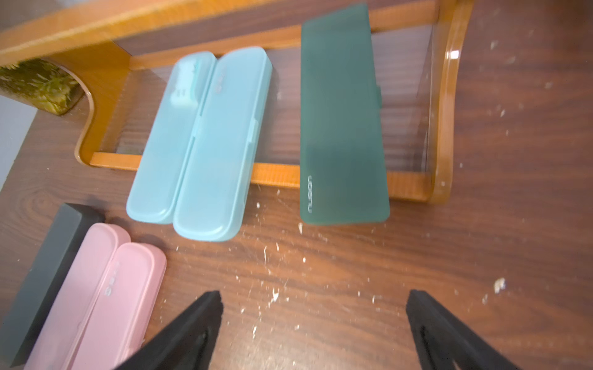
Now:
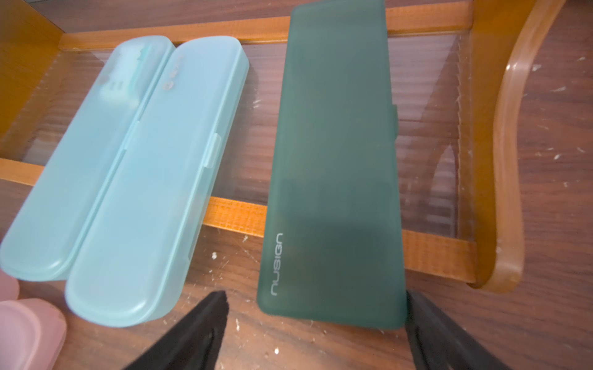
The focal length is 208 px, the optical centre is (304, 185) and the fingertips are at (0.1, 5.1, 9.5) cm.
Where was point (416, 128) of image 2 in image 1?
[399, 101]
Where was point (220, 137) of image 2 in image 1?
[257, 122]
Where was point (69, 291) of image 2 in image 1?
[175, 224]
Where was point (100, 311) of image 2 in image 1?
[195, 234]
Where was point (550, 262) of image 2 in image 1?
[490, 187]
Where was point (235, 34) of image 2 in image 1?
[260, 43]
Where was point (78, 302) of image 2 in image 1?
[181, 229]
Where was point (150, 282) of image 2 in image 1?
[223, 215]
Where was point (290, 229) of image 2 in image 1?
[316, 173]
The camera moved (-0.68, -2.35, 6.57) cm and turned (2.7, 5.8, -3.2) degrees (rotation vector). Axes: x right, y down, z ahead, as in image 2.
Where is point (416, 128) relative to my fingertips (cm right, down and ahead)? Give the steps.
In image 1: (399, 101)
Lens distortion: small
Without the rotation = (399, 101) rotated by (-2.7, -5.8, 3.2) degrees = (377, 120)
Shift in x = 377 - 416 = -39 px
Pixels from centre = 377 - 304 = 73 px
Depth = (focal length * move right - pixels from centre * move ahead) / shift = (208 * (-0.68) - 73 * 6.57) / (-39) = (-141.44 - 479.61) / (-39) = -621.05 / (-39) = 15.9 cm
Right of the camera ~ 8.5 cm
Down from the camera ~ -4.1 cm
From the fingertips = (right, down, depth) - fingertips = (8.5, -4.1, 15.9) - (0.1, 5.1, 9.5) = (8.4, -9.2, 6.4) cm
Between the fingers? no
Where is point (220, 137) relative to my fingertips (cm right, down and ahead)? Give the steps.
In image 1: (257, 122)
Lens distortion: small
Without the rotation = (257, 122) rotated by (-2.7, -5.8, 3.2) degrees = (239, 128)
Shift in x = 239 - 220 = 19 px
Pixels from centre = 239 - 304 = -65 px
Depth = (focal length * move right - pixels from centre * move ahead) / shift = (208 * (-0.68) - (-65) * 6.57) / 19 = (-141.44 - (-427.05)) / 19 = 285.61 / 19 = 15.0 cm
Right of the camera ~ -6.2 cm
Down from the camera ~ -3.3 cm
From the fingertips = (right, down, depth) - fingertips = (-6.2, -3.3, 15.0) - (0.1, 5.1, 9.5) = (-6.3, -8.4, 5.5) cm
Between the fingers? no
